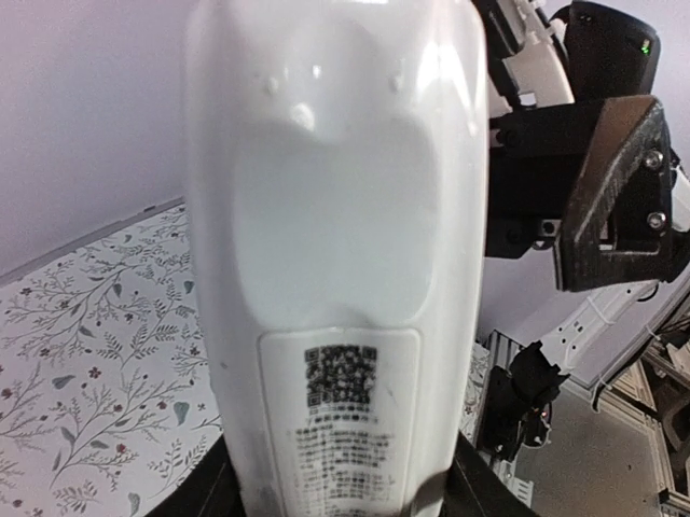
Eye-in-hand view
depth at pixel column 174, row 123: 25.8 inches
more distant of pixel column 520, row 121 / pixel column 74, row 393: pixel column 74, row 393
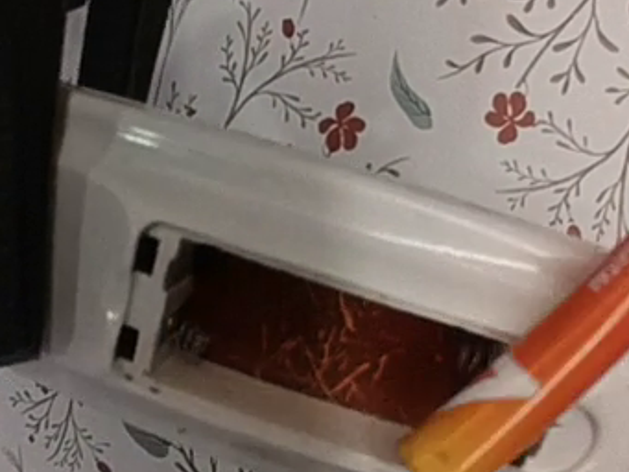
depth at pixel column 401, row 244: 3.1 inches
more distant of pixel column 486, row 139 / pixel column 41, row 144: pixel column 486, row 139
